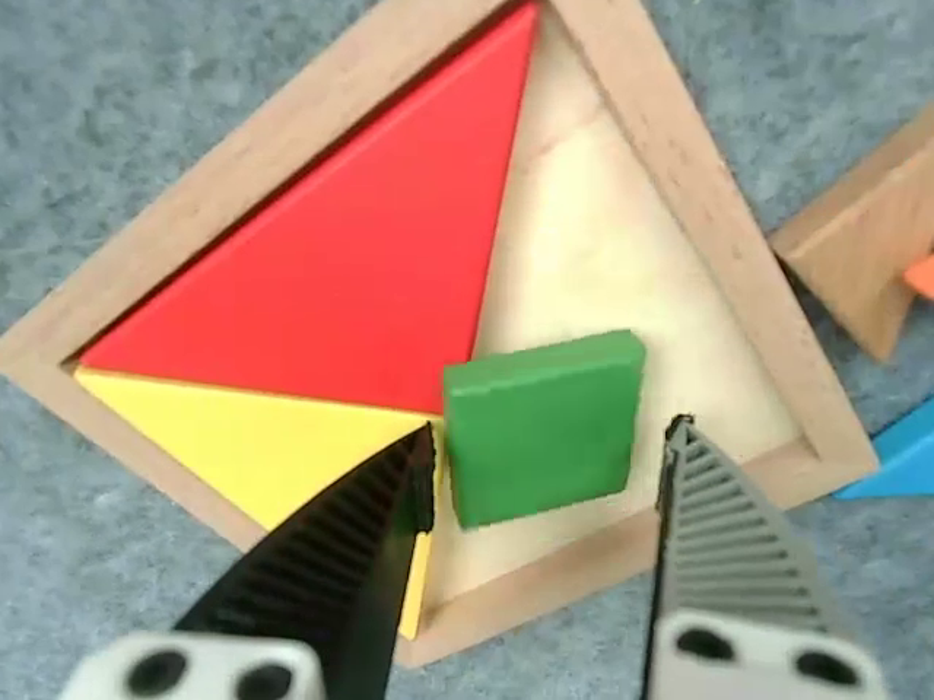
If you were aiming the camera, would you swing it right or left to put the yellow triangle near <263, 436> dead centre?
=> left
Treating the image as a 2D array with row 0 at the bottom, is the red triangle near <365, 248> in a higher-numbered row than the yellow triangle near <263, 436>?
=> yes
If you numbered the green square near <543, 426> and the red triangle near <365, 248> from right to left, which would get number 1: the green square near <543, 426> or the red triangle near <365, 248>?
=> the green square
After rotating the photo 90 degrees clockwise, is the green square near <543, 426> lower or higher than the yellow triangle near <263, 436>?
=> lower
